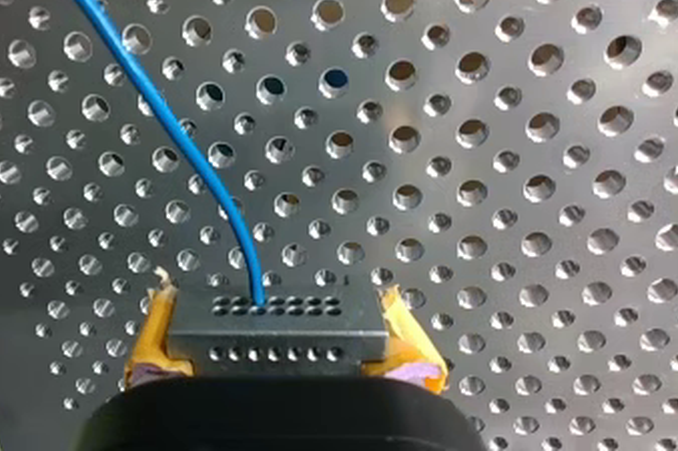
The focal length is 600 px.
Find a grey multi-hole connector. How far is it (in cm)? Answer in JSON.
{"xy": [311, 335], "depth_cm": 11.1}
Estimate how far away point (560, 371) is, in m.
0.221
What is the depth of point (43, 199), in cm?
22.5
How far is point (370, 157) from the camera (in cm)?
19.5
